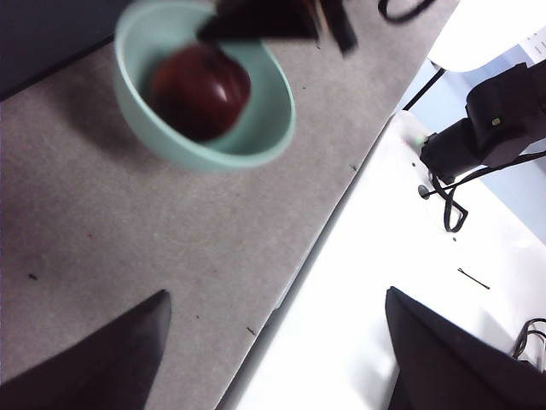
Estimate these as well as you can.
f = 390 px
Relative to the camera, point (109,340) sits at a depth of 89 mm.
From where the picture was taken, point (196,219) is about 321 mm away.
Measured point to point, point (3,389) and point (80,369) are 13 mm apart.
Point (3,389) appears at a camera distance of 72 mm.
The z-distance from the camera to point (243,145) is 296 mm.
Point (51,231) and point (109,340) sit about 210 mm from each other.
Subtracting the depth of point (80,369) from that of point (51,231) gives 186 mm.
The estimated depth of point (126,60) from the camera is 247 mm.
